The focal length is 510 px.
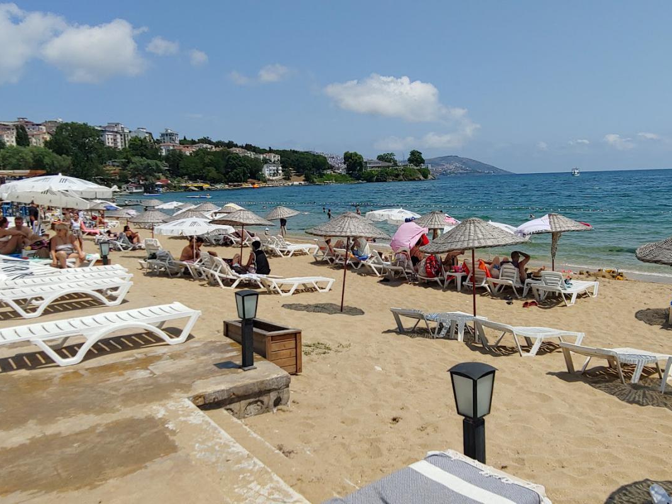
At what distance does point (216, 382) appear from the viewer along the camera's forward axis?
4386 mm

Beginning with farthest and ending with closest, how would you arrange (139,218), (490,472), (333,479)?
(139,218), (333,479), (490,472)

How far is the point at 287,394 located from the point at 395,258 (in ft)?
28.7

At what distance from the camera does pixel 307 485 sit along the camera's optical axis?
3343mm

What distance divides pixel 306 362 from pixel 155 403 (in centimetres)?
213

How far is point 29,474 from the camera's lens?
307cm

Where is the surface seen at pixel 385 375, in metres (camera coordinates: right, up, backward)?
(0.56, -1.37, -5.64)

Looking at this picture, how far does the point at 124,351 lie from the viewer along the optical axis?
5.43 metres

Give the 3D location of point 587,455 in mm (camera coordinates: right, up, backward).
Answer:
(1970, -1588, -3887)

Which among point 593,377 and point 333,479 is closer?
point 333,479

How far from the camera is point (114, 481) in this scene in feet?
9.73

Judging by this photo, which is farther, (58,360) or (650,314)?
(650,314)

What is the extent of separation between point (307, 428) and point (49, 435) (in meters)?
1.87

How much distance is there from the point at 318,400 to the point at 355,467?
121 cm

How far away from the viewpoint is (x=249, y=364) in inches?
184

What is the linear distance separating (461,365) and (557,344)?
5355 mm

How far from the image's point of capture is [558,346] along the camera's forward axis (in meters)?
7.06

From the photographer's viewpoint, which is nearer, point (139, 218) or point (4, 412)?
point (4, 412)

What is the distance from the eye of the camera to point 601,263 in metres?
17.0

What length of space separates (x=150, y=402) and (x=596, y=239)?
2346 cm

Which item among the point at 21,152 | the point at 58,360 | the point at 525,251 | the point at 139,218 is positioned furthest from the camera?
the point at 21,152

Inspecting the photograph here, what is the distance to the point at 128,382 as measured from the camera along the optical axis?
14.8 ft

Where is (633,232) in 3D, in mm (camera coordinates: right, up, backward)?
(15178, 1011, -25289)
